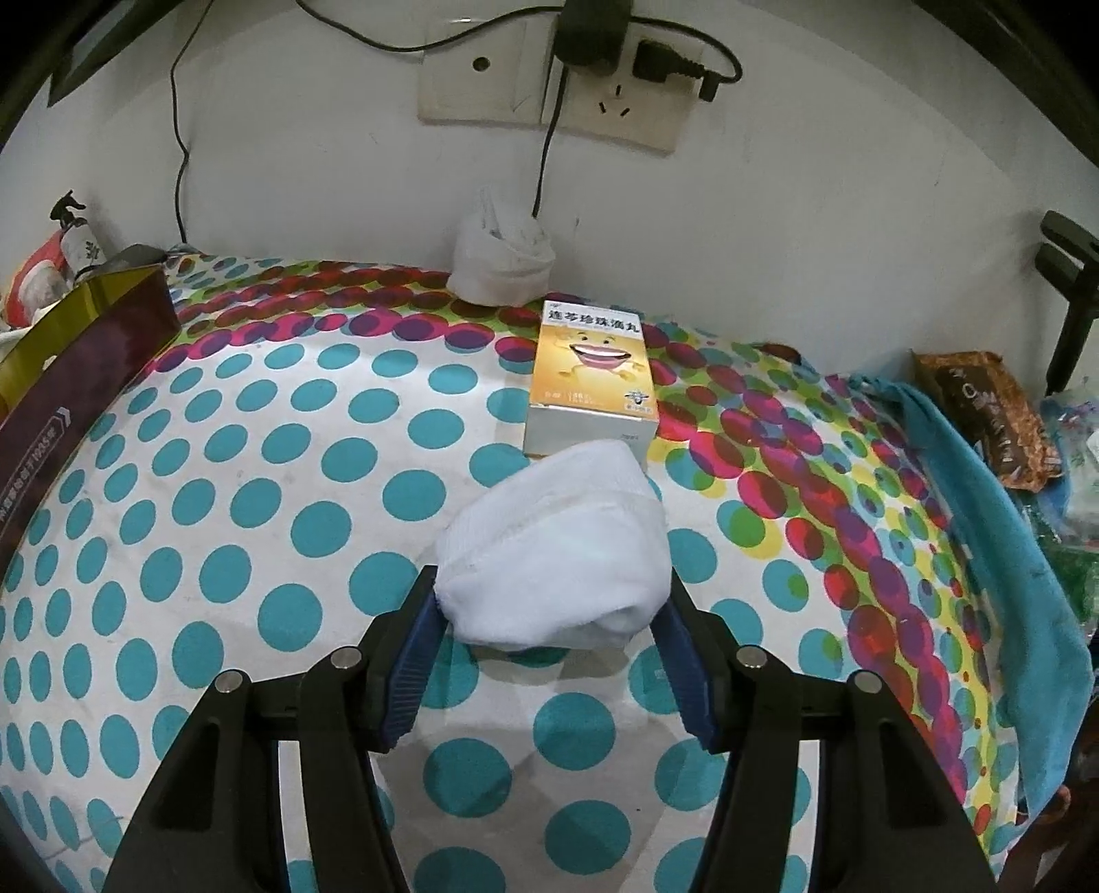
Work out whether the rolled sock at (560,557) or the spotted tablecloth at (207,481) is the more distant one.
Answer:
The spotted tablecloth
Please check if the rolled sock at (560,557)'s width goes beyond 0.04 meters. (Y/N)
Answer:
Y
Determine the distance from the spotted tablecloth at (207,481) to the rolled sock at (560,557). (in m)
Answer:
0.160 meters
